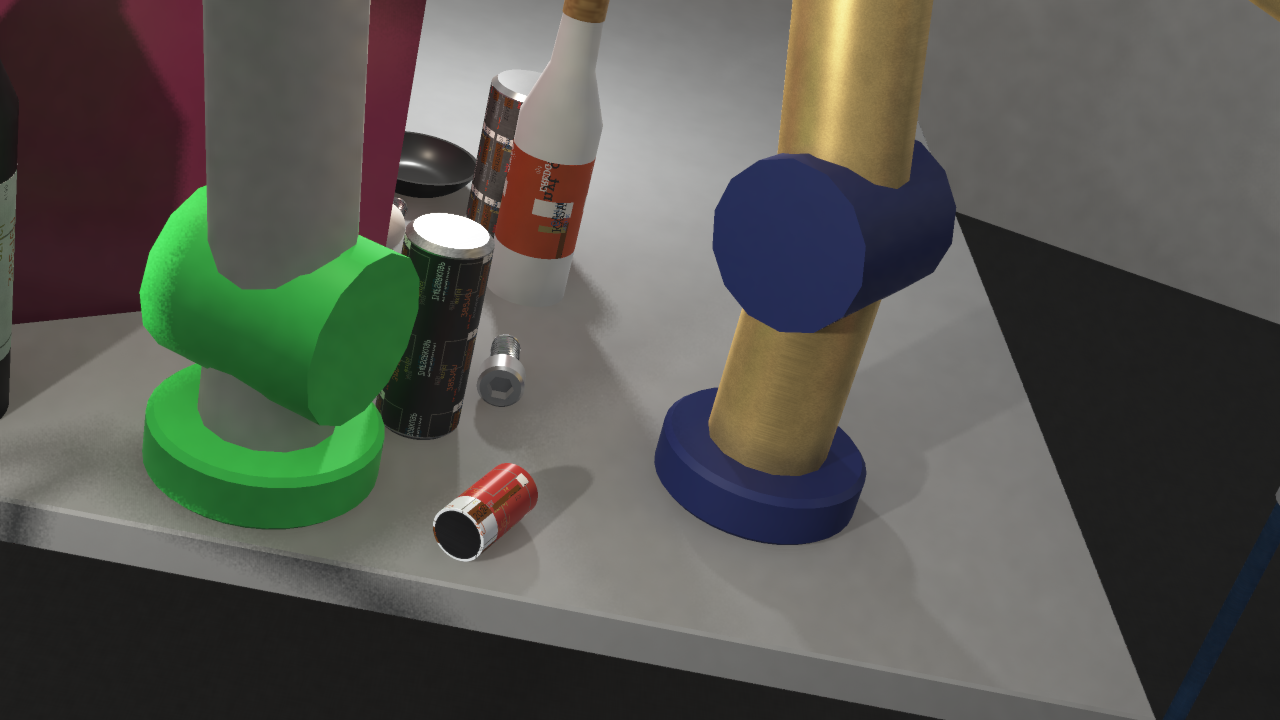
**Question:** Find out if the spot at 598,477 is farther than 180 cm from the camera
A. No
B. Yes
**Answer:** A

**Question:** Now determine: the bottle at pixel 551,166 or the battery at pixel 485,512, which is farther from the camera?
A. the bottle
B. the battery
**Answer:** A

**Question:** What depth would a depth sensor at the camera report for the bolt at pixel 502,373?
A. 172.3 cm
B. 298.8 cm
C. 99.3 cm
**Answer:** C

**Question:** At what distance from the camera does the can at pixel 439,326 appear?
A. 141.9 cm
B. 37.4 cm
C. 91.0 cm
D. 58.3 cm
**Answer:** C

